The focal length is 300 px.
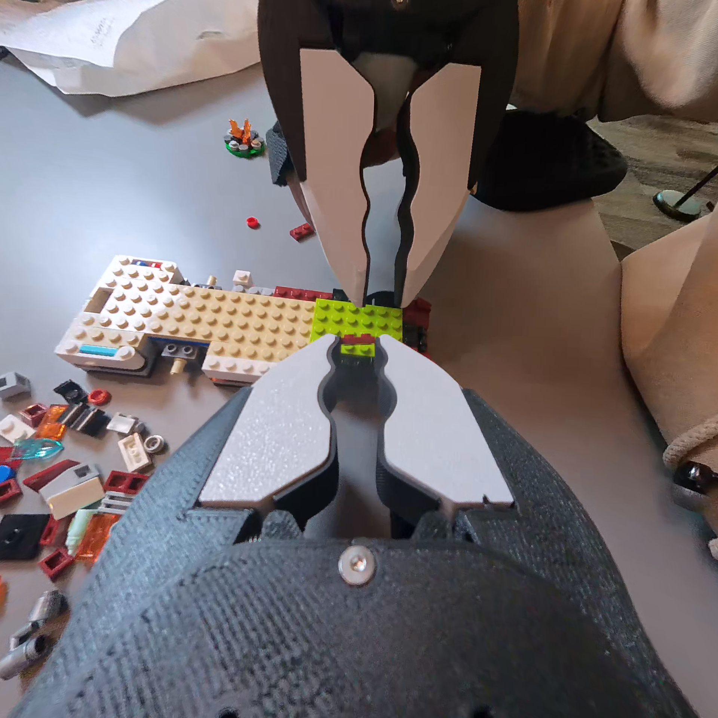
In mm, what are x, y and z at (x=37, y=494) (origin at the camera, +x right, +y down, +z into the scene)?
(-137, 58, 129)

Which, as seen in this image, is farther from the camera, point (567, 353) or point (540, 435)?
point (567, 353)

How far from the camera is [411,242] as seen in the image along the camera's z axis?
130 millimetres

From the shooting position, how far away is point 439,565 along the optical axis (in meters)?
0.05

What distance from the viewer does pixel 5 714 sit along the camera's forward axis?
0.10 meters

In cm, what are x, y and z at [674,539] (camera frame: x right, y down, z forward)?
(15.7, 9.0, 15.0)

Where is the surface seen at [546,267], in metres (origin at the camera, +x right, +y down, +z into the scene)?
(0.146, -0.071, 0.234)

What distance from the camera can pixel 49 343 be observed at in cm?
16.0

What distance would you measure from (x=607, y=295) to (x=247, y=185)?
0.951ft

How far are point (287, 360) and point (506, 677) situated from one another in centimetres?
9.1

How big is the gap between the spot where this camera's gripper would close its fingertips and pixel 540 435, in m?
0.12

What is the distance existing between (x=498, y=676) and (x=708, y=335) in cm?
19.4

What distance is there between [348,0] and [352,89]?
0.074 ft

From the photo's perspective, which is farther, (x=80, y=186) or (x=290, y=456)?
(x=80, y=186)

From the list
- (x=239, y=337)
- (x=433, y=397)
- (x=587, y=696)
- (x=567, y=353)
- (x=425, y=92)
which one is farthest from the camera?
(x=567, y=353)

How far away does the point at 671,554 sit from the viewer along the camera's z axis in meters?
0.15

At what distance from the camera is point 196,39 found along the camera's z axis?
28.4 cm

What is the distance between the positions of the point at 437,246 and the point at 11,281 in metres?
0.24

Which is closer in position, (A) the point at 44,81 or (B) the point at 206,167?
(B) the point at 206,167

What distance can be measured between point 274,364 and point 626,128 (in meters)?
3.22

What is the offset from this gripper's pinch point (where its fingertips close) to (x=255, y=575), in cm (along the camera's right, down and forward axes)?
(-1.6, 4.4, -9.6)

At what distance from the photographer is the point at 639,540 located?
148mm

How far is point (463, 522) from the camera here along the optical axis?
0.201 ft

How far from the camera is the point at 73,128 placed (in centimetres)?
24.6

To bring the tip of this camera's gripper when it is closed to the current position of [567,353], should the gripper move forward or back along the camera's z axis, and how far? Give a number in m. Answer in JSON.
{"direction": "forward", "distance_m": 0.053}

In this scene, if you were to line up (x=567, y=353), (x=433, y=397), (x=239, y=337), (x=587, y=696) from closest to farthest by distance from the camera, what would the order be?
(x=587, y=696) < (x=433, y=397) < (x=239, y=337) < (x=567, y=353)

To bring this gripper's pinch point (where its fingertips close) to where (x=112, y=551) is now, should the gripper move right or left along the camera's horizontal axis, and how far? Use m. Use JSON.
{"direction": "left", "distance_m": 0.044}
